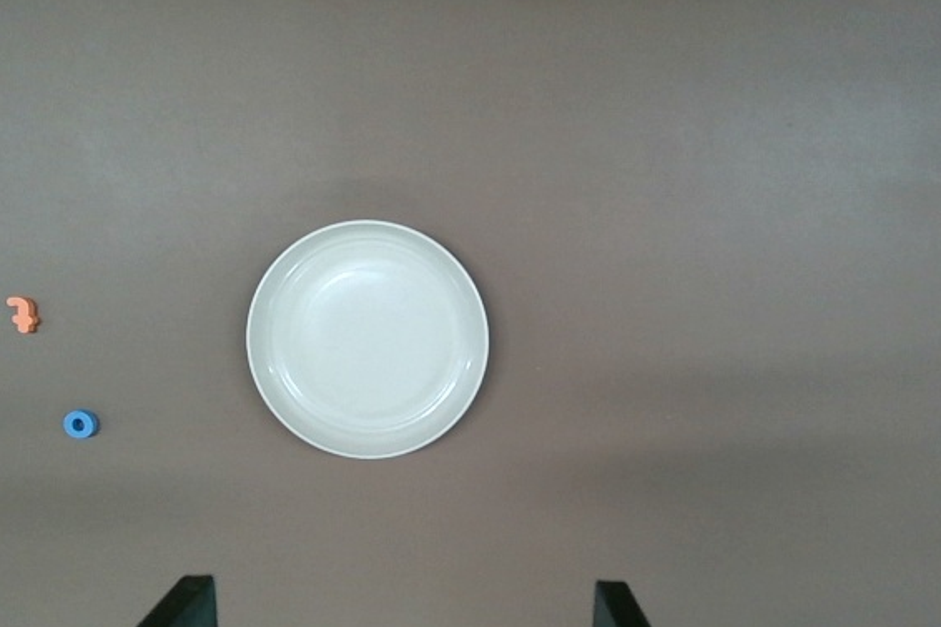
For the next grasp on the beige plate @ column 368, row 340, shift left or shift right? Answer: For alignment with the beige plate @ column 368, row 340, the direction of travel is left.
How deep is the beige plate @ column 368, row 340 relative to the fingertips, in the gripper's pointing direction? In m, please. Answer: Counting only the direction the gripper points, the beige plate @ column 368, row 340 is ahead of the jaw tips by 0.393m.
